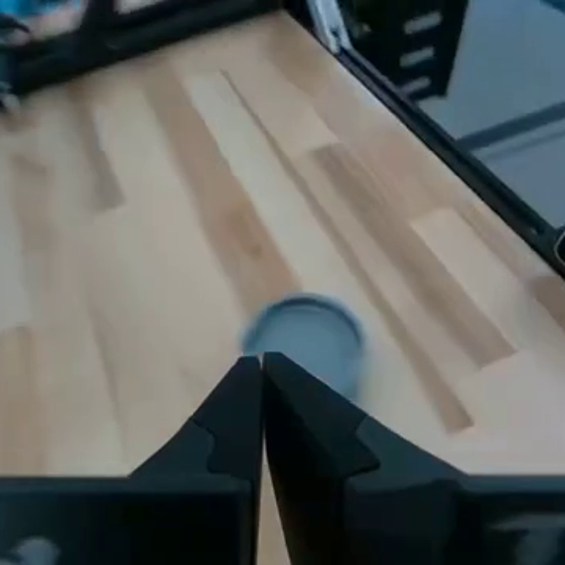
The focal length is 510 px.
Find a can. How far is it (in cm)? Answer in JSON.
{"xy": [305, 333], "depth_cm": 28.0}
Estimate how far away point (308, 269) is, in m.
0.34
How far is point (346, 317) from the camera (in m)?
0.27
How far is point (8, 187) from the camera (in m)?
0.44
